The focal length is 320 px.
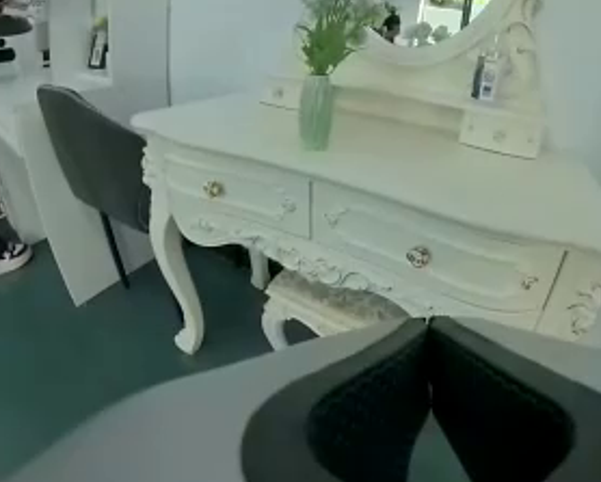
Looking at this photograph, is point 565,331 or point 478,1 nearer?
point 565,331

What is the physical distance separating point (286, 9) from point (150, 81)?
0.669 metres

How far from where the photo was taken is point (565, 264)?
36.3 cm

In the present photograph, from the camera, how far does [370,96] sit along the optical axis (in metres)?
0.760

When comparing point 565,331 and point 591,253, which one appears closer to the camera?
point 591,253

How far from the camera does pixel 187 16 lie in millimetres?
1084

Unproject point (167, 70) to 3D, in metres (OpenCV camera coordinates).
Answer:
(-0.581, -0.655, 1.258)

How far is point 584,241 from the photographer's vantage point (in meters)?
0.321

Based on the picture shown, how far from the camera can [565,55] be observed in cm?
49.0

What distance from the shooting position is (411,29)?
682 millimetres

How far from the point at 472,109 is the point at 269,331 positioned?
75.4 centimetres

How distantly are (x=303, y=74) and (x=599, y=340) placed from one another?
125.7 cm

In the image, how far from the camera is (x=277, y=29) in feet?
2.915

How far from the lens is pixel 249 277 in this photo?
4.844 ft

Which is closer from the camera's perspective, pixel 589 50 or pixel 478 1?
pixel 589 50

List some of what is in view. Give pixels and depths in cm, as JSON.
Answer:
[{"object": "stool", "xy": [321, 303], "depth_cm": 76.3}]

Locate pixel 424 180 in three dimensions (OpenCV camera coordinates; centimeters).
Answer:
(19.0, -9.1, 47.6)

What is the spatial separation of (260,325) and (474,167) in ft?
3.218
